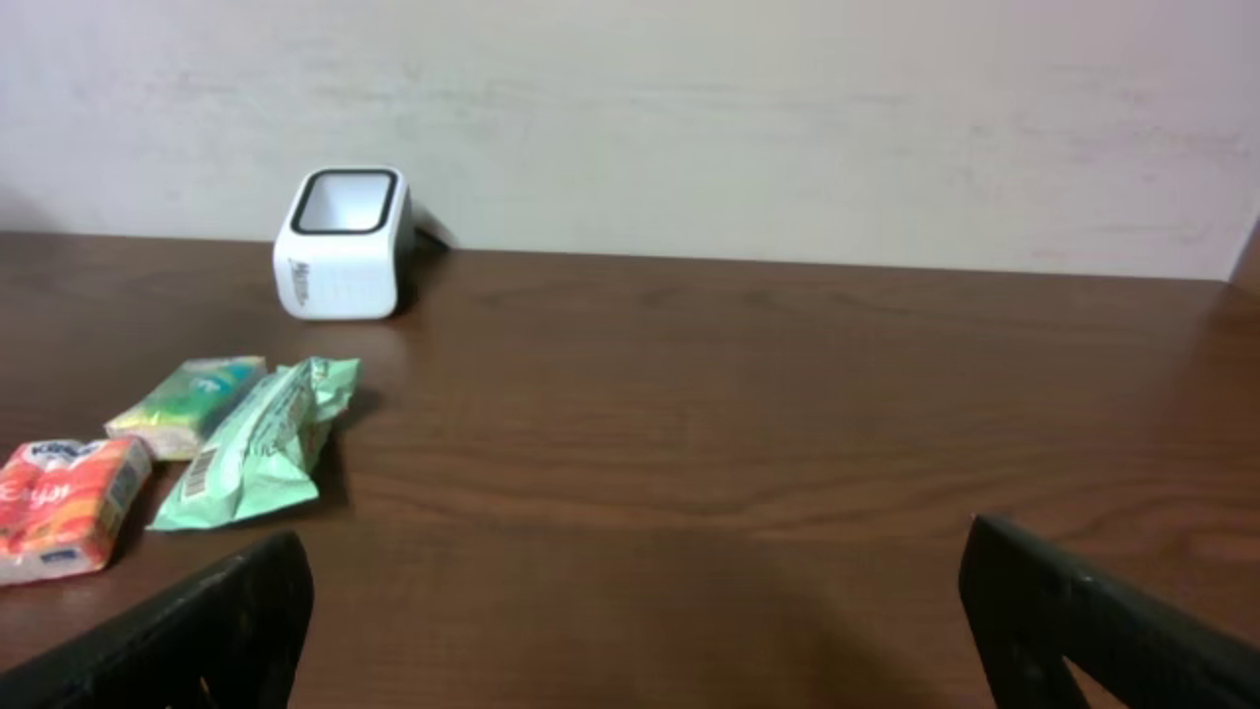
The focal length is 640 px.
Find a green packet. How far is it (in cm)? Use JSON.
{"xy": [247, 475], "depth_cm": 29.8}
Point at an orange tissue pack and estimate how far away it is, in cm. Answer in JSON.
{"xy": [71, 481], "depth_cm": 29.6}
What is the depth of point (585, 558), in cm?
30.2
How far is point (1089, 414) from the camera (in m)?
0.41
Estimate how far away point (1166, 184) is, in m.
0.56
